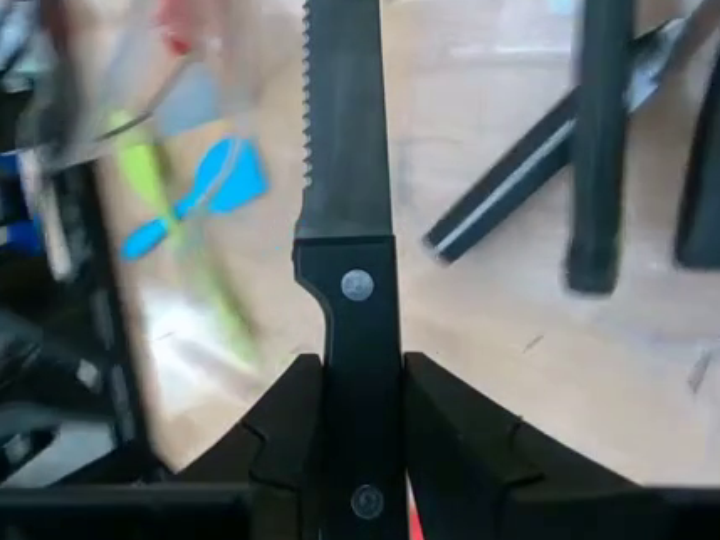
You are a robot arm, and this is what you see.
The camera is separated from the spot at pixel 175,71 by 33.2 cm.
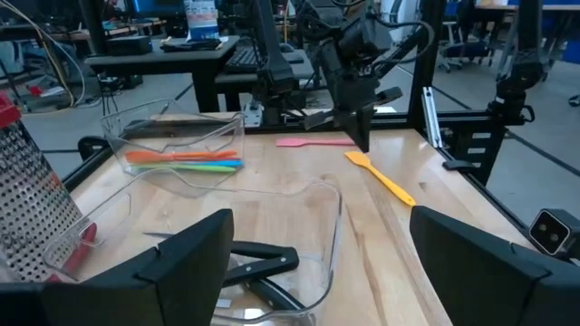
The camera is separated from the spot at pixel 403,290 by 32.6 cm.
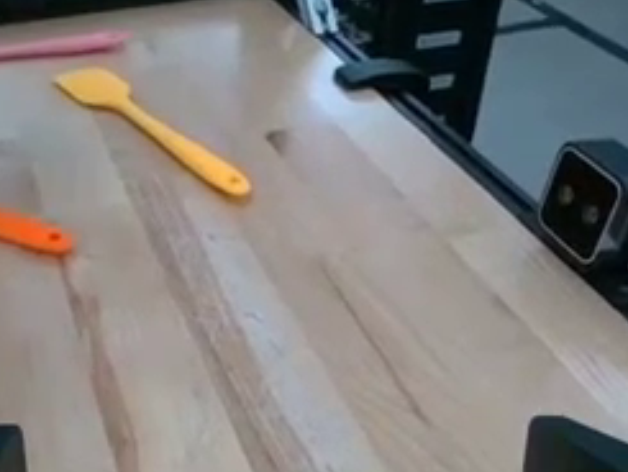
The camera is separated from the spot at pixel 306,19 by 65.3 cm.
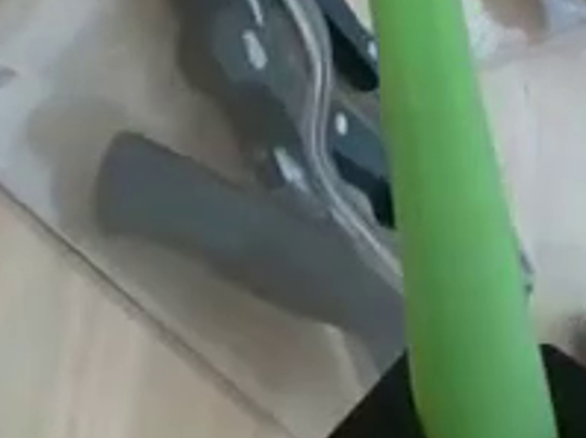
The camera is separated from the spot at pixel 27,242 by 23.7 cm.
